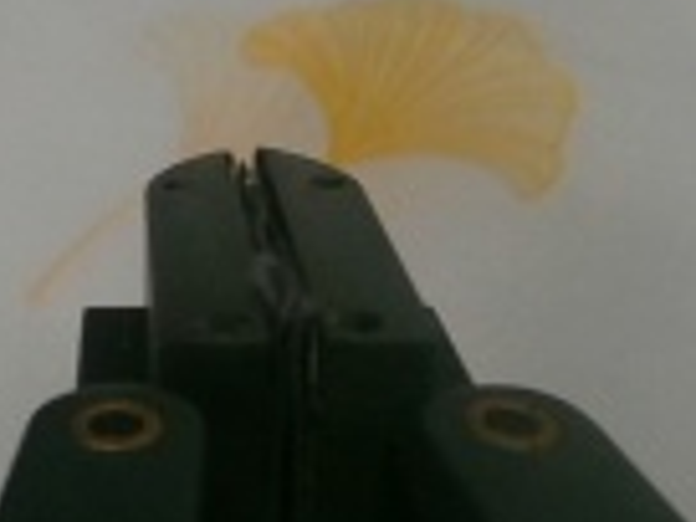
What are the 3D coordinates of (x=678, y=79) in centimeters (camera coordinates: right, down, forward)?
(4.7, -2.7, 17.3)

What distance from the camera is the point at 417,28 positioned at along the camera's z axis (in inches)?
7.07

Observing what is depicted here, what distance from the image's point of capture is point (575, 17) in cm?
17.9

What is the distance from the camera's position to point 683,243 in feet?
0.53

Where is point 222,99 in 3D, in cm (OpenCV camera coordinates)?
(-2.0, -2.6, 17.6)

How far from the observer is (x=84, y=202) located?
0.17 meters

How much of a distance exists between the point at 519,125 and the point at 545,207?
0.01 metres

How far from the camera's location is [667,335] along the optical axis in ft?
0.51

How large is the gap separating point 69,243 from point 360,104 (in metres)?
0.05

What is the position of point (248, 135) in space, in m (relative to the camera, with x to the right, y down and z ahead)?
(-0.016, -0.020, 0.174)

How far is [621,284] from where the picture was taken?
16.0cm

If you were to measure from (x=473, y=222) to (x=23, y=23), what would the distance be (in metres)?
0.08

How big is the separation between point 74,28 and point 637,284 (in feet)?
0.32

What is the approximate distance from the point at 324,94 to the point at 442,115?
0.02m

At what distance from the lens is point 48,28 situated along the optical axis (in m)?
0.18

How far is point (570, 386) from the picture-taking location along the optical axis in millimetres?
154

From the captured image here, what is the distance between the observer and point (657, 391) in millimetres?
154

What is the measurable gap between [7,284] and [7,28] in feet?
0.16
